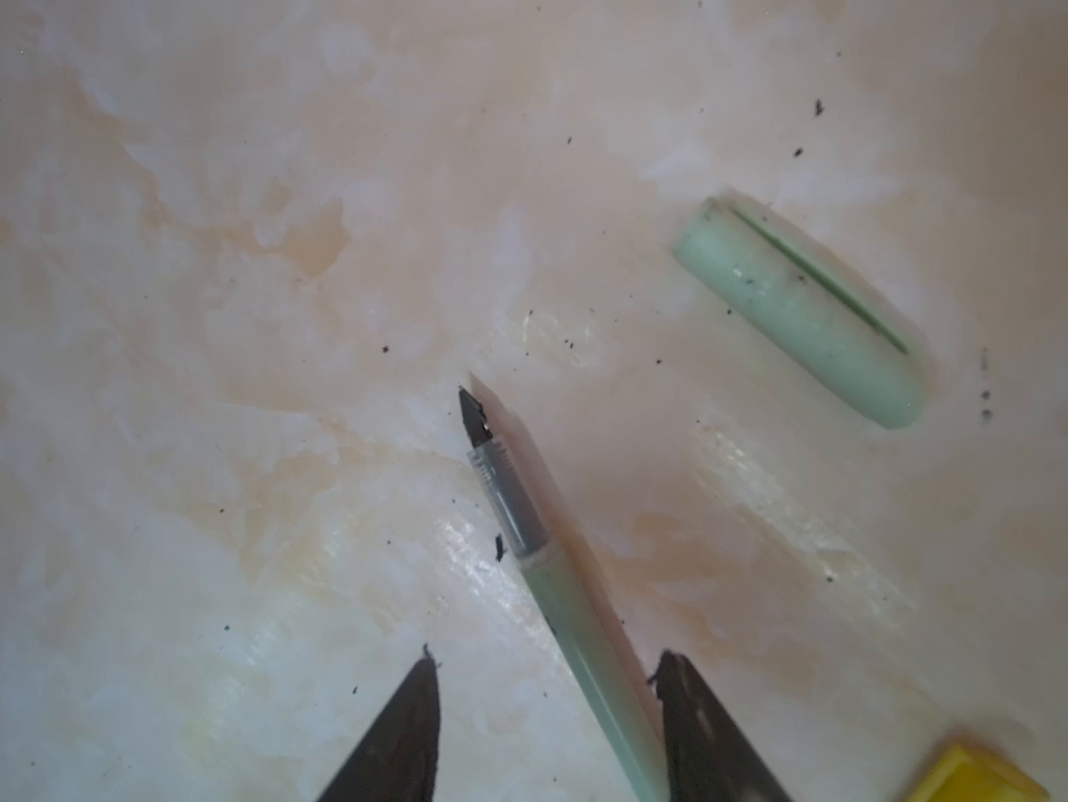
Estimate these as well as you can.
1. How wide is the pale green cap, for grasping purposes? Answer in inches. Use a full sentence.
The true width of the pale green cap is 0.9 inches.
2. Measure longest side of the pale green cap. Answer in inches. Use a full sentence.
In the real world, the longest dimension of the pale green cap is about 2.2 inches.
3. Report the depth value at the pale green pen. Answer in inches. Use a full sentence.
The distance between the lens and the pale green pen is 4.5 inches.
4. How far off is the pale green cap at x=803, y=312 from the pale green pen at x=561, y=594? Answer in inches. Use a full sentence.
Between the pale green pen and the pale green cap, the distance is 3.1 inches.
